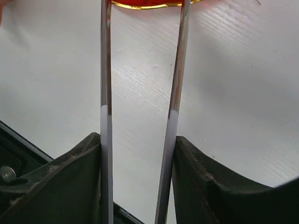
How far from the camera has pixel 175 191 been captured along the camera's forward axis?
12.5 centimetres

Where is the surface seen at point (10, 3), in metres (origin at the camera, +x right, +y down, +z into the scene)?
(-0.172, -0.134, 0.285)

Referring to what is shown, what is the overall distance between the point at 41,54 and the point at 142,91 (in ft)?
0.458

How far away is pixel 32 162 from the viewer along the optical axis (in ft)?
1.136

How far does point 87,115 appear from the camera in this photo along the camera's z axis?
0.305 metres

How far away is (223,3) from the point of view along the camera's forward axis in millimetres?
234

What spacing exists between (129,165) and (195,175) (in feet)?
0.777

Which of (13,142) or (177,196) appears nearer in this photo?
(177,196)

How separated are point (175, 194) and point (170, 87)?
159 millimetres

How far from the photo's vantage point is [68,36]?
280 mm

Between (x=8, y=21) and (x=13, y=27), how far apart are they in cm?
1.0

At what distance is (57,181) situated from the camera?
71mm

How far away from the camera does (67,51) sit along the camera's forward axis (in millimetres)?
286

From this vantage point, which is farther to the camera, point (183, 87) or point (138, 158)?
point (138, 158)

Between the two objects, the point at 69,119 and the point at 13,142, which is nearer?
the point at 69,119

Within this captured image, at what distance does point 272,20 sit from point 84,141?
21.1 cm

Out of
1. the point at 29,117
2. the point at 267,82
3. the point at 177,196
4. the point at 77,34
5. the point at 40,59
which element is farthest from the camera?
the point at 29,117

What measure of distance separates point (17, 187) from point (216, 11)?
0.235 m

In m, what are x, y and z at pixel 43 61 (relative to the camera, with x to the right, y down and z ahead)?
(-0.135, -0.065, 0.297)

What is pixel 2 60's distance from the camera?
31.2cm

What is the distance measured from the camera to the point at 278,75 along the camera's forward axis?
24.1 centimetres

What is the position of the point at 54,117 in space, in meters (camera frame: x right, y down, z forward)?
(-0.129, 0.007, 0.318)

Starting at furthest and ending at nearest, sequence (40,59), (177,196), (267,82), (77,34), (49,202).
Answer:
(40,59) → (77,34) → (267,82) → (177,196) → (49,202)
